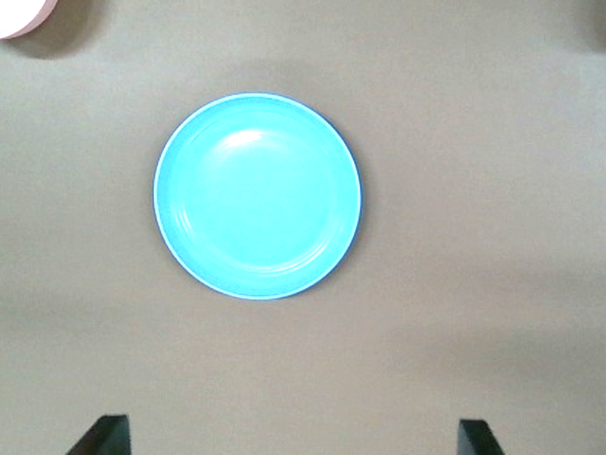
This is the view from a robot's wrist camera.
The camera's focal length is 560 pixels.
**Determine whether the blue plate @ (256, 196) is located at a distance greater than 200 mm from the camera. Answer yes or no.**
Yes

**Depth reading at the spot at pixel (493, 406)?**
573 mm or so.

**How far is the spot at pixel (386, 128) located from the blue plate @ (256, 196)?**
My estimate is 144 mm.

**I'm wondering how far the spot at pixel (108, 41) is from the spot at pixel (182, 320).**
Around 289 mm, point to point.

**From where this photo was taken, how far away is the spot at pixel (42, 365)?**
Depth: 611 mm.

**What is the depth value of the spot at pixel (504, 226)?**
The camera is 545 mm from the spot at pixel (504, 226).

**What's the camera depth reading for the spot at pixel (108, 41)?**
The camera is 554 mm from the spot at pixel (108, 41).

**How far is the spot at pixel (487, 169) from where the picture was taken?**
The depth is 538 mm.

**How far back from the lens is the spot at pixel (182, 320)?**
The depth is 590 mm.

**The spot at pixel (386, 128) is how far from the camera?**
Somewhere near 542 mm.

